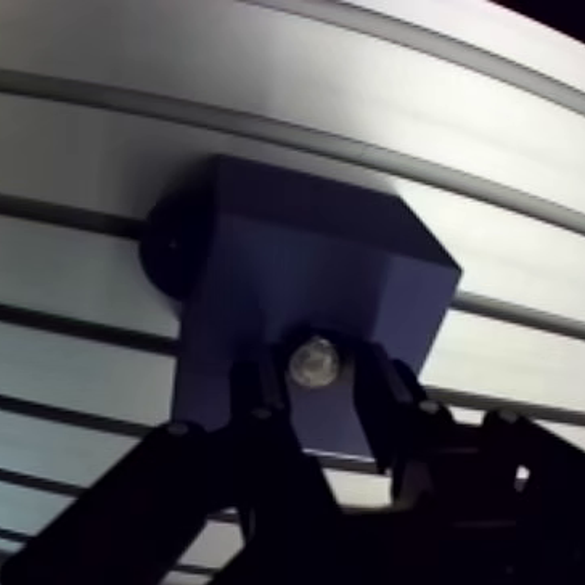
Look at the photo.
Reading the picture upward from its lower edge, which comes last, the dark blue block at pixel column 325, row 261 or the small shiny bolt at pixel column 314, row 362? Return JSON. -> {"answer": "the dark blue block"}
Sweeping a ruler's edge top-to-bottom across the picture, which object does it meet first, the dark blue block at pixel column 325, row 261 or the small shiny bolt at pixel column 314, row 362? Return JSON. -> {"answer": "the dark blue block"}
